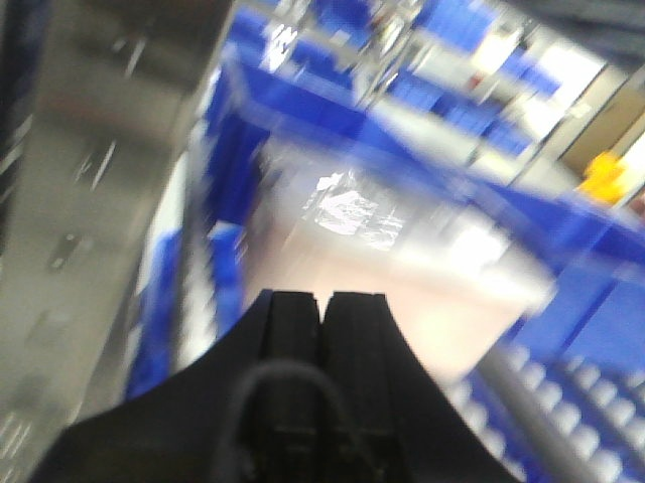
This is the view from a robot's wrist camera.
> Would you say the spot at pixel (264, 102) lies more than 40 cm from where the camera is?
yes
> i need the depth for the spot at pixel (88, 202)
approximately 20.6 cm
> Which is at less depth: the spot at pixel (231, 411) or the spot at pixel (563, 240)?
the spot at pixel (231, 411)
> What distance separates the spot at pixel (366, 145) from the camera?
approximately 96.8 cm
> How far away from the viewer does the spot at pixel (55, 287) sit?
approximately 22.4 cm
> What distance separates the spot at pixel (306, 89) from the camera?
approximately 95.0 cm
